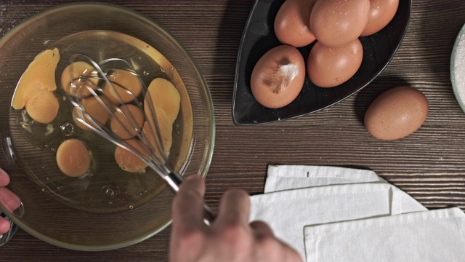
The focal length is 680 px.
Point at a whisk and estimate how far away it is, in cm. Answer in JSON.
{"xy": [127, 118], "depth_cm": 61.0}
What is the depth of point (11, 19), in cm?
63.5
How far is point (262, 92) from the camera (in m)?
0.604
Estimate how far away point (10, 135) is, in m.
0.618
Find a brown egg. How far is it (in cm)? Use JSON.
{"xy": [396, 113], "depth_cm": 62.0}
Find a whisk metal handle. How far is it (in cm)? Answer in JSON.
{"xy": [175, 186], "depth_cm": 47.8}
